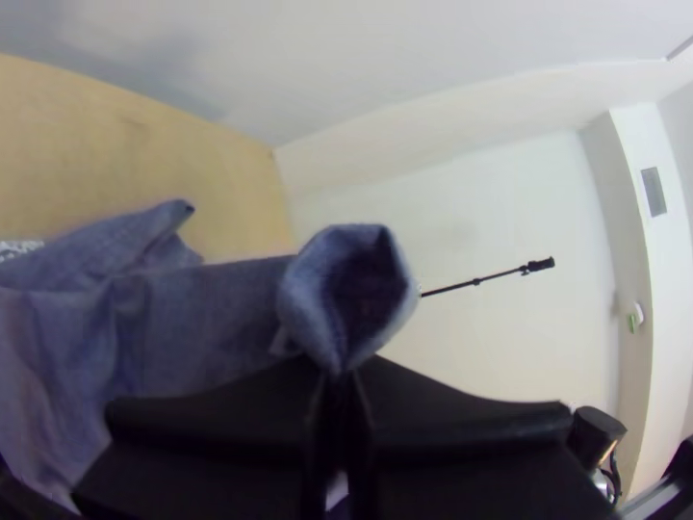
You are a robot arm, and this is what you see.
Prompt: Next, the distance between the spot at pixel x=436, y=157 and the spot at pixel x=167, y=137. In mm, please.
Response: 1405 mm

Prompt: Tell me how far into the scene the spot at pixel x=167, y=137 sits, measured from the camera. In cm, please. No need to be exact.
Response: 28 cm

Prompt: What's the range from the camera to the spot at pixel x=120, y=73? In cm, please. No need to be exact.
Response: 32 cm

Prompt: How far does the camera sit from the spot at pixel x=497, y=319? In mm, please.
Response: 1664 mm

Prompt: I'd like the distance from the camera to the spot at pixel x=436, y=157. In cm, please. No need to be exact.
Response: 149 cm

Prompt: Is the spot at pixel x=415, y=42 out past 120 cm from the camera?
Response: No

